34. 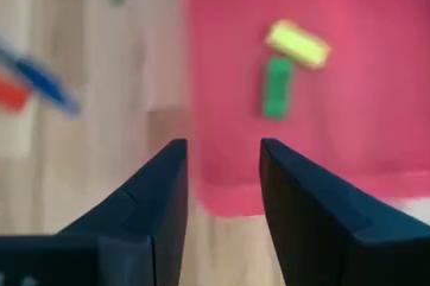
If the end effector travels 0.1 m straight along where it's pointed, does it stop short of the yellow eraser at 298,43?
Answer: yes
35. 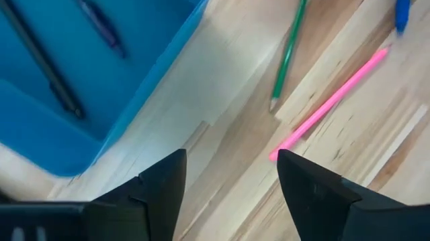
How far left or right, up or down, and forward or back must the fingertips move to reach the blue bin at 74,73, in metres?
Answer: left: 0.146 / up: 0.029 / forward: 0.112
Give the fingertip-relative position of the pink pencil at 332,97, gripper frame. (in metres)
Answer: right: 0.111 / up: 0.003 / forward: 0.125
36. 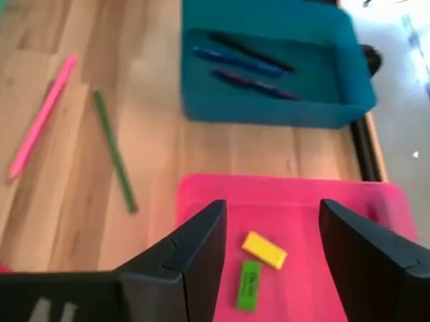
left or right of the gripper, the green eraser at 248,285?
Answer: left
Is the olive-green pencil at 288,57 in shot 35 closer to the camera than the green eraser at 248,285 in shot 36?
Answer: yes
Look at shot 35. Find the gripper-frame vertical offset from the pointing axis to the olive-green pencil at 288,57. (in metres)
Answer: up: 0.043
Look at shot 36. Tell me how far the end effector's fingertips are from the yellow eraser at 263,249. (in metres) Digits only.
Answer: 0.227
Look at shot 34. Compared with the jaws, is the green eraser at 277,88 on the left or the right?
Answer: right
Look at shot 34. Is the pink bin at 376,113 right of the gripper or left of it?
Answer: right
